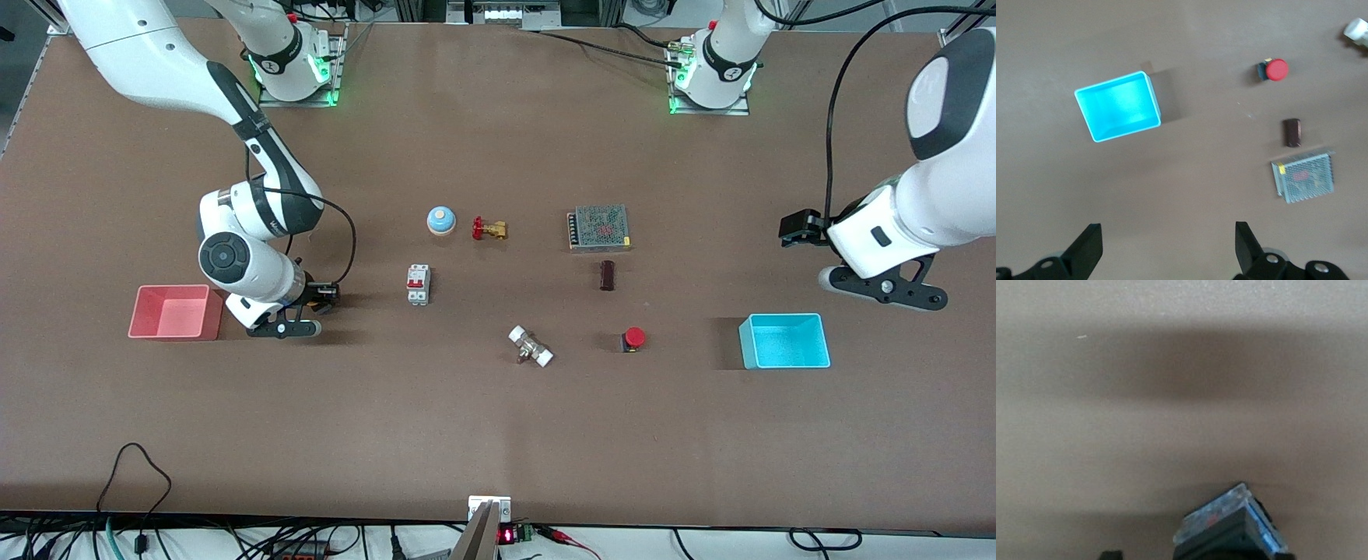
What is the distance between the camera and the spot at pixel (1284, 380)? Tell me briefly.
17.4 centimeters.
Judging from the image, how far is the spot at pixel (1151, 444) from the spot at pixel (1278, 507)? Tell me briefly.
6.0 centimeters
Work out how far the spot at pixel (1095, 311) is from the camera's viewpoint. Tell me briefly.
17.6 centimeters from the camera.
The spot at pixel (1061, 525) closer than 10 centimeters to the lens? Answer yes or no.
No.
Determine whether the spot at pixel (1151, 444) is located at a distance greater than 40 centimeters from the camera. Answer yes or no.
No.
Need depth of the spot at pixel (1126, 368) from the camera. Tell me briefly.
Roughly 18.0 centimeters from the viewpoint.
How far do you reckon the spot at pixel (1284, 380) is from the spot at pixel (1061, 525)? Tell me briefly.
11.5 centimeters
